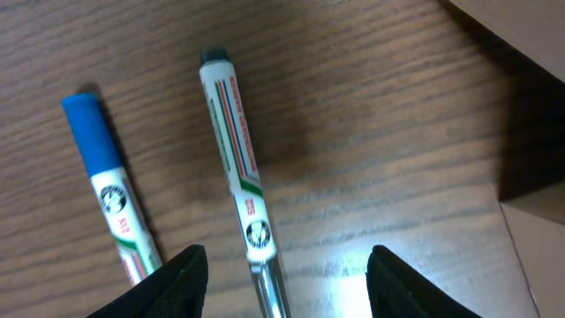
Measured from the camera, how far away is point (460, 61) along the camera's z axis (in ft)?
0.45

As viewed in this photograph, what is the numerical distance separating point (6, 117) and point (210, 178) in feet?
0.37

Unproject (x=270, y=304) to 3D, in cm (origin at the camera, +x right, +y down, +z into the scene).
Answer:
(-0.7, 7.0, 13.8)

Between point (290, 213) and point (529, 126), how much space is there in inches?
4.87

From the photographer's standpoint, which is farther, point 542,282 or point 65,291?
point 65,291

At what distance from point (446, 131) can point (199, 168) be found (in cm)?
12.4

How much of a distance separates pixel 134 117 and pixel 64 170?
1.91 inches

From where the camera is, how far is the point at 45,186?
5.93 inches

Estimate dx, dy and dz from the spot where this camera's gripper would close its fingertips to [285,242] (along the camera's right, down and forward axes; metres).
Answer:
(0.001, 0.009, 0.052)

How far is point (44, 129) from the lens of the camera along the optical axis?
0.486 ft

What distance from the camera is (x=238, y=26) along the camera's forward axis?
0.14 m

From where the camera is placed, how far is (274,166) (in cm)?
14.4

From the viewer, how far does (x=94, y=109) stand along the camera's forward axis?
0.446ft

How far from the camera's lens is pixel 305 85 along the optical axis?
140mm

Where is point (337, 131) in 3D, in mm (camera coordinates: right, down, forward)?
(26, -14, 141)

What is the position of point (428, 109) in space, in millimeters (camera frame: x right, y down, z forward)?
(70, -25, 139)

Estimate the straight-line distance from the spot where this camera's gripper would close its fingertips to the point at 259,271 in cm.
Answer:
4.5

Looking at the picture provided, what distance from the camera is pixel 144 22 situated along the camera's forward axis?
14.1cm

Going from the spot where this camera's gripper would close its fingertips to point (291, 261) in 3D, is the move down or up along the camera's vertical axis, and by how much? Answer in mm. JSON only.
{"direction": "down", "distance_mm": 19}

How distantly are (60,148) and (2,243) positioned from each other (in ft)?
0.20

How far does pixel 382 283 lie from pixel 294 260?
0.238 feet

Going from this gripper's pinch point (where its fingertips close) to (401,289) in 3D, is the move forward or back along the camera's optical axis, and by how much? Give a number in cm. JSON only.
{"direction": "back", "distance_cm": 2.6}

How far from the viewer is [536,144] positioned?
13.8 centimetres
